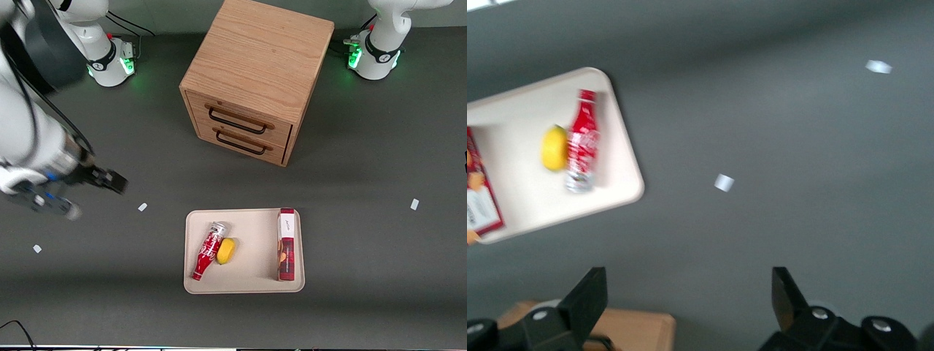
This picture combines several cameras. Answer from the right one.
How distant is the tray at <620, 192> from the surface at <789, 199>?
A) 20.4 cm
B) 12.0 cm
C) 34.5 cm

C)

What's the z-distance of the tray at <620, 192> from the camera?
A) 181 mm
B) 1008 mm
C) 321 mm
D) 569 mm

D)

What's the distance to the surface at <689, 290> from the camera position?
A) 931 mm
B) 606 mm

B)

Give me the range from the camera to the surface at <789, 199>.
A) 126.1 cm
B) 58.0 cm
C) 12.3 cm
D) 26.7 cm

B)

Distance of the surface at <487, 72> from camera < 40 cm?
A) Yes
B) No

B)

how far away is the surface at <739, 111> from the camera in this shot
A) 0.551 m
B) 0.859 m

A)

